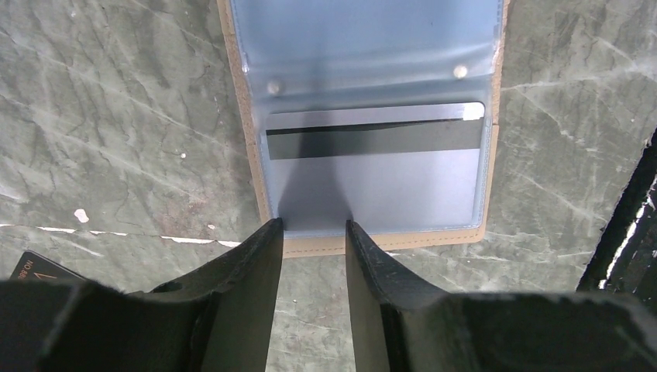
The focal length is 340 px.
A hand reaching in from which edge of the photo is less likely to knock the black card at pixel (39, 267), left or right?
Answer: right
Suppose the picture is reflected across a vertical line. Would the black card at pixel (39, 267) then sit to the left or right of the silver-grey credit card at pixel (380, 182)?
Answer: right
